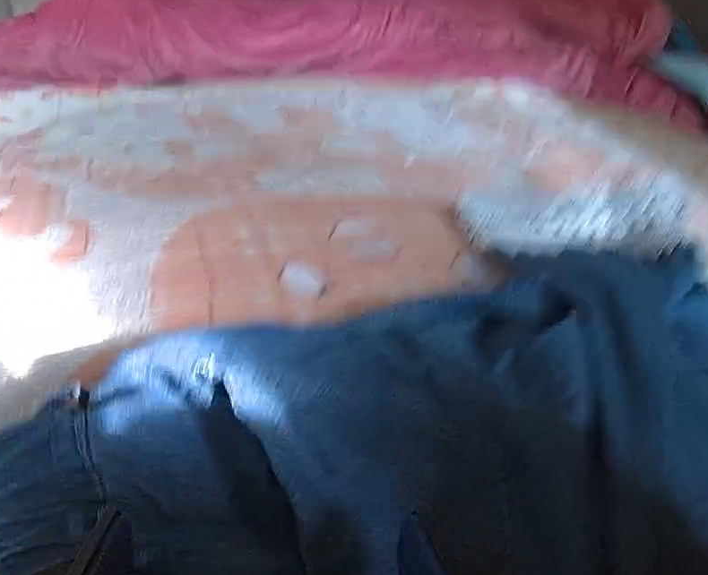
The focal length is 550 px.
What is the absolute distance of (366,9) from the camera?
2.901 feet

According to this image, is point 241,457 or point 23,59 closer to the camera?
point 241,457

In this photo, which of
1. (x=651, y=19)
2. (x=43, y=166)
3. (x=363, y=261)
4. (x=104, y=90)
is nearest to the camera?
(x=363, y=261)

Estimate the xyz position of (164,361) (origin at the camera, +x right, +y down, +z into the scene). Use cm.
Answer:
(-6.4, 2.4, 17.7)

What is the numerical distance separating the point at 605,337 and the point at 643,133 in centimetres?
79.7

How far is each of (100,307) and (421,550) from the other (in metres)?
0.244

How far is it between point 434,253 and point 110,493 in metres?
0.280

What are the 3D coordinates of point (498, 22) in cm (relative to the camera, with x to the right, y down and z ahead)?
(31.8, -56.3, 104.4)

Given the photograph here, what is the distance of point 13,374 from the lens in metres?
0.228

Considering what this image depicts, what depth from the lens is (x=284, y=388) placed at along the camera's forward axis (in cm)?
18.0

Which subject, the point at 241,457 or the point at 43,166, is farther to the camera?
the point at 43,166

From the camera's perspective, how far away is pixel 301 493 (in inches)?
5.93

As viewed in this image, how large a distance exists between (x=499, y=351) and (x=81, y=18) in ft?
2.576

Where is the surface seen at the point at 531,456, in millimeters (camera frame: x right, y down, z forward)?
(71, 63, 202)

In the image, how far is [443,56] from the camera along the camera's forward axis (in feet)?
2.954

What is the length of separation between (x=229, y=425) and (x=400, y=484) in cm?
5.7

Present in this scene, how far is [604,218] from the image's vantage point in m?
0.420

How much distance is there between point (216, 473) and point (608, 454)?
170 millimetres

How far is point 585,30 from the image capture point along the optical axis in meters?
1.100

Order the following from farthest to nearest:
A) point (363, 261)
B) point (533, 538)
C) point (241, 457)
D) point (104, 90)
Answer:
1. point (104, 90)
2. point (363, 261)
3. point (533, 538)
4. point (241, 457)

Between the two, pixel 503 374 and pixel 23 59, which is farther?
pixel 23 59

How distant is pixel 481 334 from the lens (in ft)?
0.849

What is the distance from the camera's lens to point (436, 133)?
0.617m
